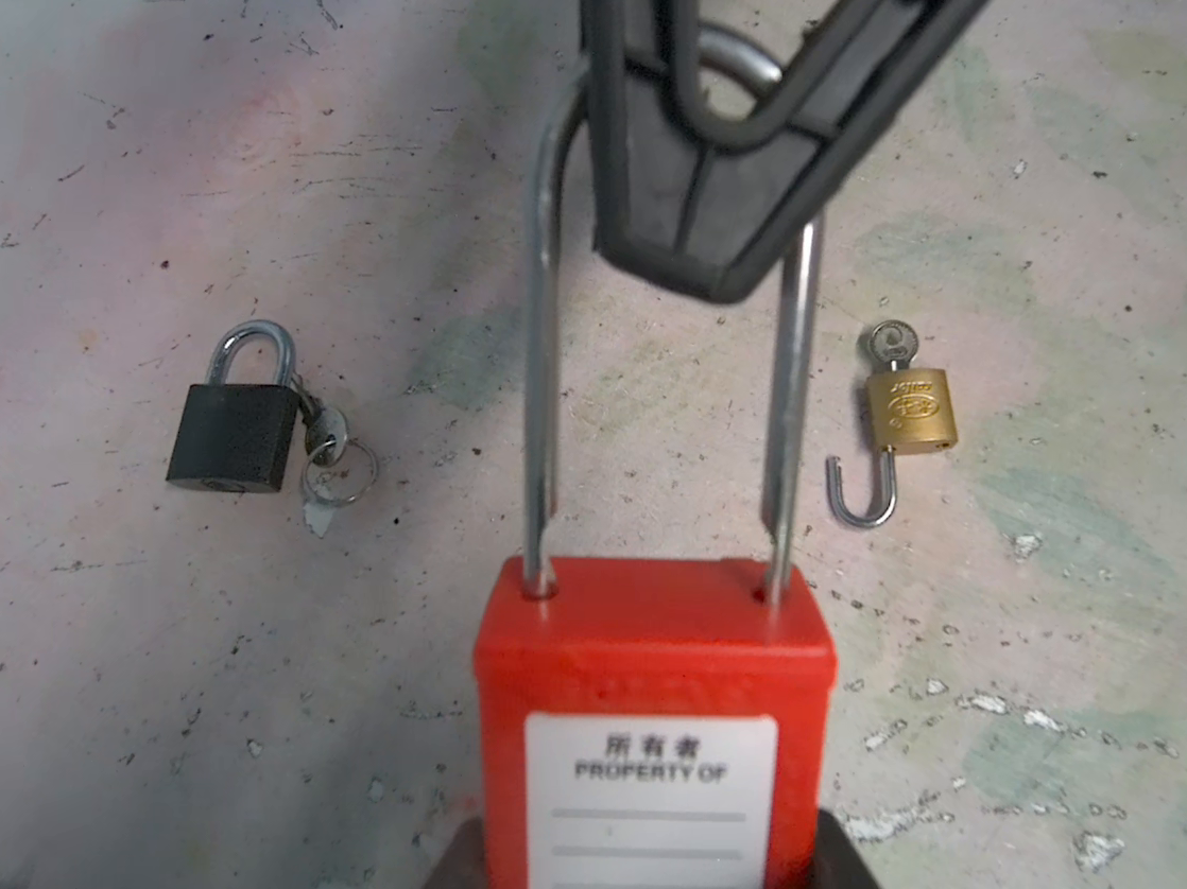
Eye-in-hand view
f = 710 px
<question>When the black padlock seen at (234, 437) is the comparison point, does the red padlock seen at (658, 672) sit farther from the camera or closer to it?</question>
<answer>Closer.</answer>
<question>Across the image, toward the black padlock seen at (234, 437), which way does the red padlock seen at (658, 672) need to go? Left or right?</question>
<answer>Left.</answer>
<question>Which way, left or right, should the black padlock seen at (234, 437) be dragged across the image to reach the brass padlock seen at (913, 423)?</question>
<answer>Right.</answer>
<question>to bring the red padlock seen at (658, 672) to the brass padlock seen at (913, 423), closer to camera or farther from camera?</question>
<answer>Farther.</answer>
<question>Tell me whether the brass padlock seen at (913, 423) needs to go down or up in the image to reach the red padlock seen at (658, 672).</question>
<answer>Down.</answer>
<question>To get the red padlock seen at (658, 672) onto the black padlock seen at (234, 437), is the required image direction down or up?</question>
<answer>Up.</answer>
